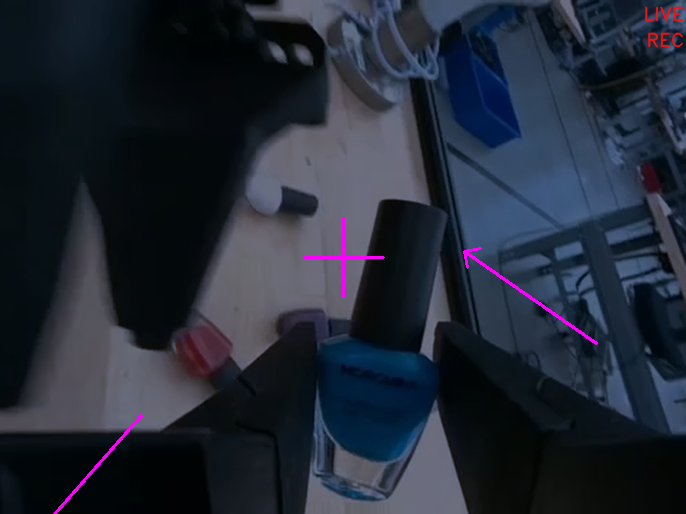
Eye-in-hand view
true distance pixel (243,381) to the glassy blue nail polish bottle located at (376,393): 0.1 feet
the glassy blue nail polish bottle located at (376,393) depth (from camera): 0.3 feet
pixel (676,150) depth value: 15.8 feet
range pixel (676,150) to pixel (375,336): 19.4 feet
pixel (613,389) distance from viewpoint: 8.4 feet
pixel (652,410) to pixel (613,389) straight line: 1.2 feet
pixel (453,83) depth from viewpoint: 9.3 feet
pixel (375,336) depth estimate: 0.3 feet
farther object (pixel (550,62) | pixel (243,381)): pixel (550,62)
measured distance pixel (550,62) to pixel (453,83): 11.0 feet
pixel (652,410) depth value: 7.2 feet
